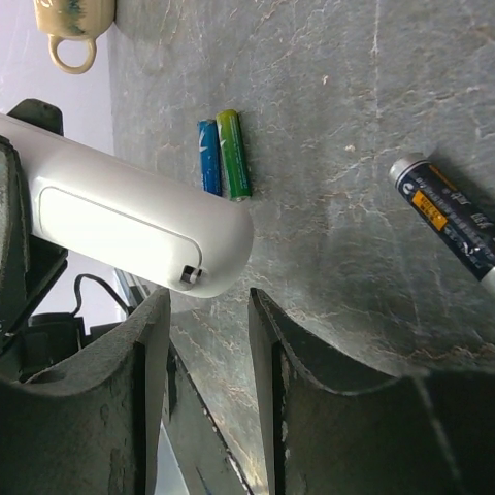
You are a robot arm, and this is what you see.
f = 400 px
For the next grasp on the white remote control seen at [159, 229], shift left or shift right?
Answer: Left
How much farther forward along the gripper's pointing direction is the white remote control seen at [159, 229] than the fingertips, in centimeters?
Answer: 1.0 centimeters
